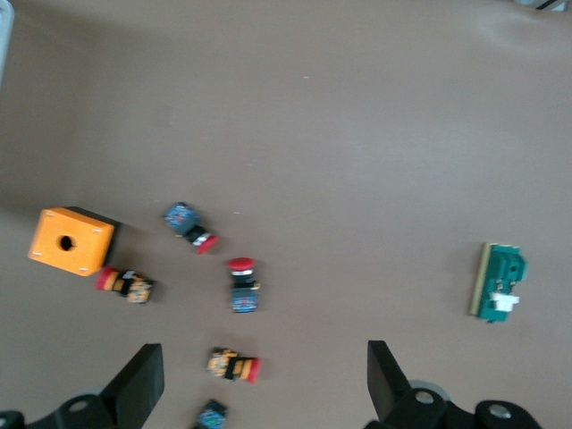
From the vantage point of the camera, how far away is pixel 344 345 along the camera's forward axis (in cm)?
55.9

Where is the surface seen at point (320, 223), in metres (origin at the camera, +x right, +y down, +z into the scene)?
(0.049, 0.008, 0.534)

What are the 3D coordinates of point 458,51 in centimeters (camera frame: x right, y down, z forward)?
(25.1, -24.7, 50.8)

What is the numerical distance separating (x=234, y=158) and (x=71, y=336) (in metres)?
0.381

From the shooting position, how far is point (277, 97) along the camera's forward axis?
1.666 feet

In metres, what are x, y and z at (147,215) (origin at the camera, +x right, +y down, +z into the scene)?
(-0.214, -0.004, 0.522)

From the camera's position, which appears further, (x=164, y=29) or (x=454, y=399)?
(x=454, y=399)

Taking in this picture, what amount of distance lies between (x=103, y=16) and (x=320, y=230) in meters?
0.438

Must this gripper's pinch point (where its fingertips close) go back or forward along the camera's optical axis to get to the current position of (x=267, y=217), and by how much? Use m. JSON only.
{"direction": "forward", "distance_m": 0.365}

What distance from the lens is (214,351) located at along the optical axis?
552 millimetres

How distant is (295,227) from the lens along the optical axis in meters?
0.533

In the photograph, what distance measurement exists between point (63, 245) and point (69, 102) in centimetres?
20.8

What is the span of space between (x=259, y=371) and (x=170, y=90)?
0.455 metres

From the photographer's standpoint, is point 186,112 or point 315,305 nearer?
point 186,112

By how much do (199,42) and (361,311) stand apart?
1.555 feet

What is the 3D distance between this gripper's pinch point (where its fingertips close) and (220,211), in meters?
0.380

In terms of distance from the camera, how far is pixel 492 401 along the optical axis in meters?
0.099

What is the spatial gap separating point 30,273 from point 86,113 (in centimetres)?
25.8

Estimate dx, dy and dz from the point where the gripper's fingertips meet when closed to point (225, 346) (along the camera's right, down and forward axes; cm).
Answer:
(-9.1, 14.2, 38.8)

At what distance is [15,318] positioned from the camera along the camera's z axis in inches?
21.02

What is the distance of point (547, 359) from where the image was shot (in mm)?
577

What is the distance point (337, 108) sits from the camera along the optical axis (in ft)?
1.683

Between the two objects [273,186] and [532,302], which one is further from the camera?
[532,302]

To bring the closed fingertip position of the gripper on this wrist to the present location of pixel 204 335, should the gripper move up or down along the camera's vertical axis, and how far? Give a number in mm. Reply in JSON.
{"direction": "down", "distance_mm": 124}

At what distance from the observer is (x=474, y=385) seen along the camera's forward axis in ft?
1.893
